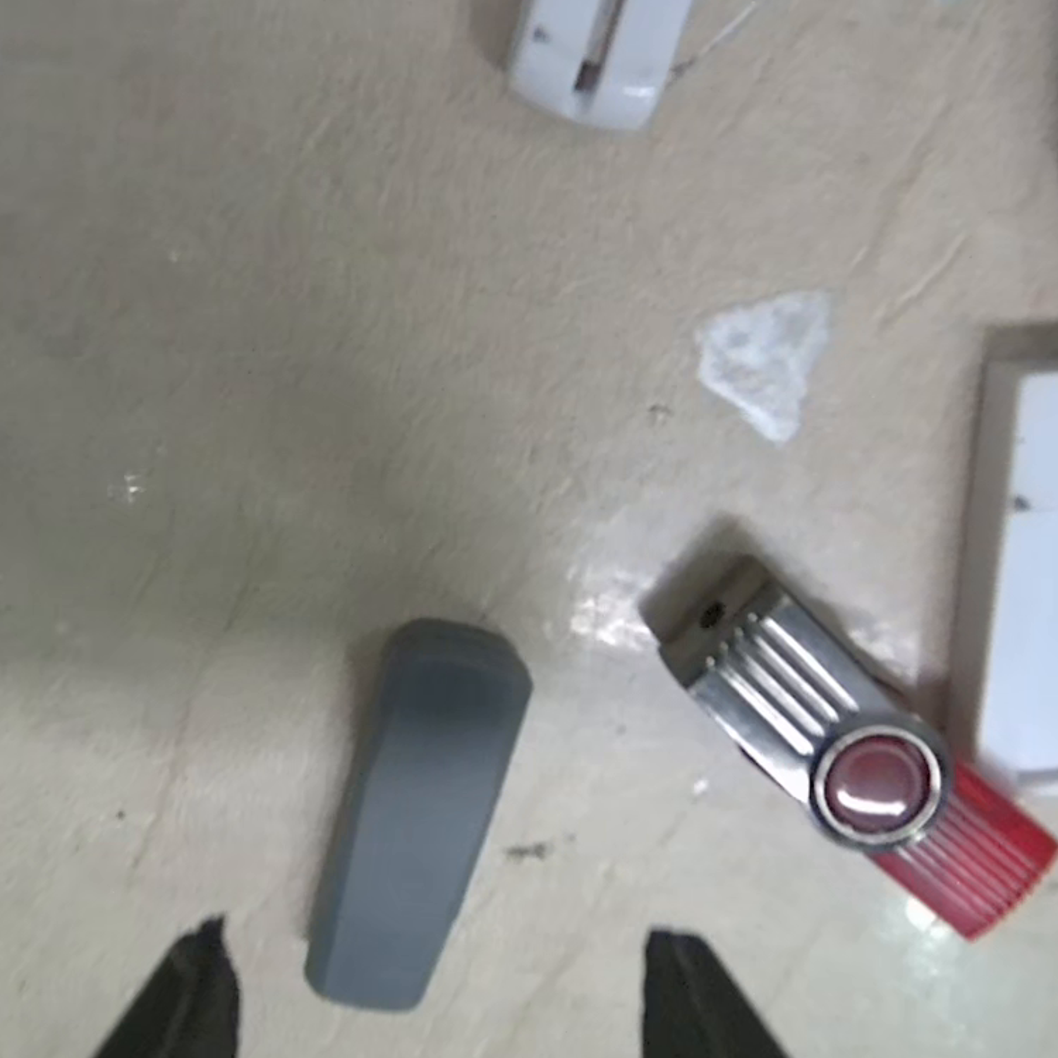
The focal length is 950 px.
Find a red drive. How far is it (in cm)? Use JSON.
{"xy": [777, 677], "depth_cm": 11.6}
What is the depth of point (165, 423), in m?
0.112
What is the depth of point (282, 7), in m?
0.100
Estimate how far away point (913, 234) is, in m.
0.110
